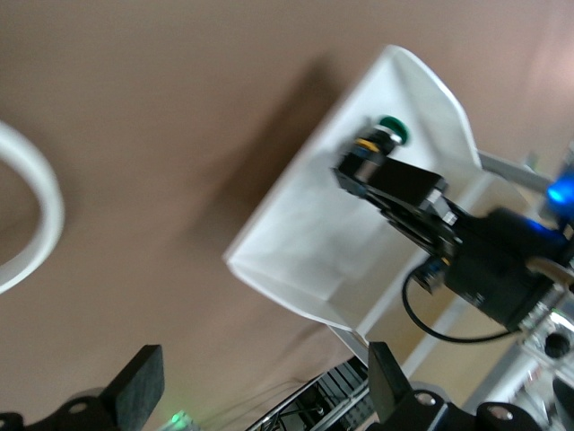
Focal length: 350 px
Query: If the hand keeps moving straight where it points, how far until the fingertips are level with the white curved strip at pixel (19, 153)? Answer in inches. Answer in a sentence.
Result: The axial distance from the jaws to the white curved strip at pixel (19, 153) is 3.7 in.
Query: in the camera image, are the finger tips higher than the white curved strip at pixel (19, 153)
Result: No.
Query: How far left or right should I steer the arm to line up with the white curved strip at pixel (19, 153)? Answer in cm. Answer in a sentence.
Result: The left-right offset of the white curved strip at pixel (19, 153) with respect to the end effector is 18.6 cm to the left.
